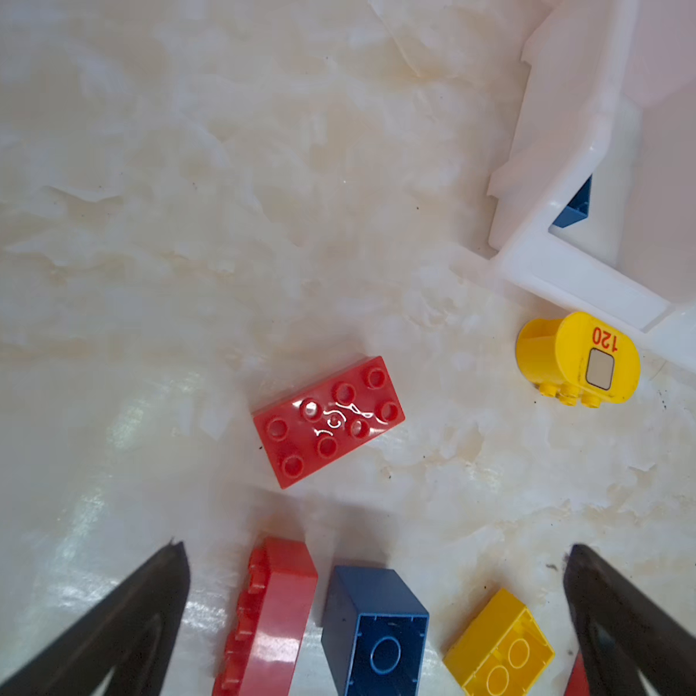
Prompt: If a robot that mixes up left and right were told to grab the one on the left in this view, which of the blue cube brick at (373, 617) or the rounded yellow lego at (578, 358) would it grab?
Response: The rounded yellow lego.

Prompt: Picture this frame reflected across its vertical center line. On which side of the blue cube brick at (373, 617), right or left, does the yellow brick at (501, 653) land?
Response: Left.

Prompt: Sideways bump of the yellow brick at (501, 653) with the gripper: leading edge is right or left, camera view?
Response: Right.

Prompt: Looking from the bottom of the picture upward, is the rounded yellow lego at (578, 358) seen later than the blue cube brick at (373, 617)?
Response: Yes.

